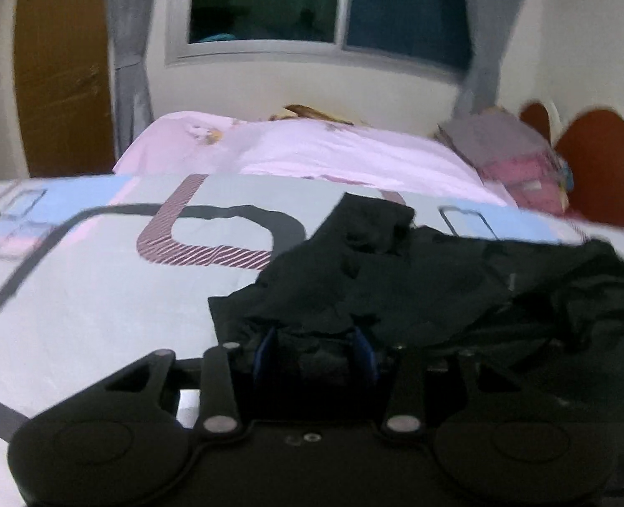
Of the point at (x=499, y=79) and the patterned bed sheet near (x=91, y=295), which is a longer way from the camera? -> the point at (x=499, y=79)
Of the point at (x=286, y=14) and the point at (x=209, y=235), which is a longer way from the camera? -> the point at (x=286, y=14)
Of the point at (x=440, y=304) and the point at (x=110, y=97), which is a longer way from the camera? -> the point at (x=110, y=97)
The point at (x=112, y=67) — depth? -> 117 centimeters
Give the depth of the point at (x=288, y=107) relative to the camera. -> 125 centimeters
